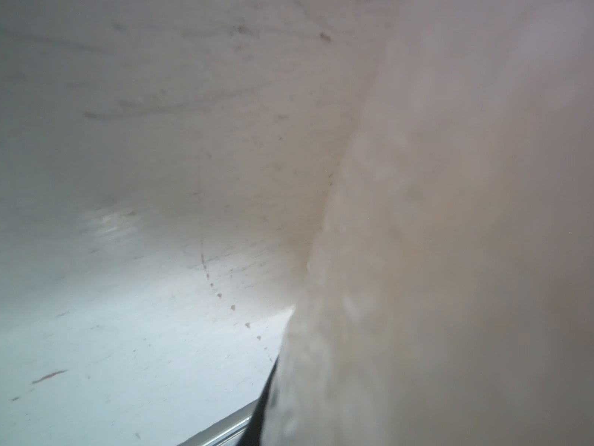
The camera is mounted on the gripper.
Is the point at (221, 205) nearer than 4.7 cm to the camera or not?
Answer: nope
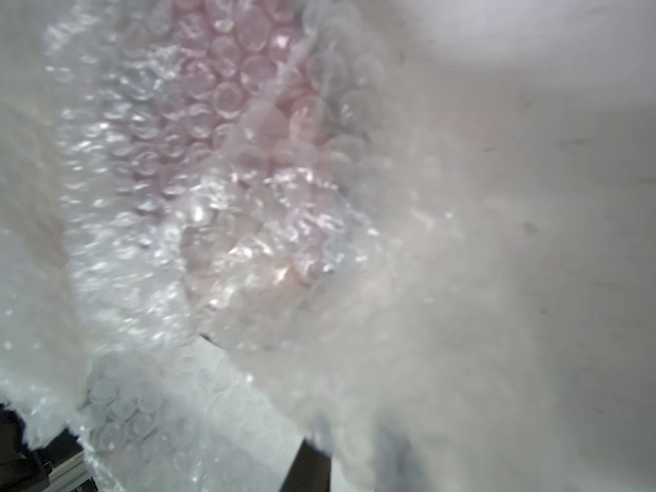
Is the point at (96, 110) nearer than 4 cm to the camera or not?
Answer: nope
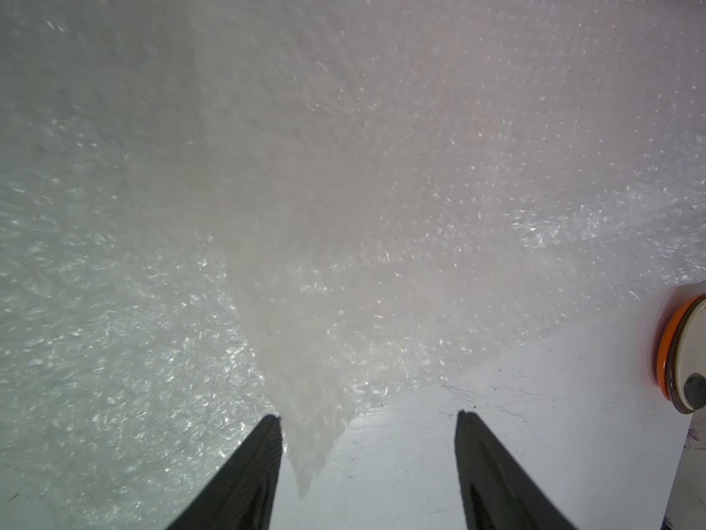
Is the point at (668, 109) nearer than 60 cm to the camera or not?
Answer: yep
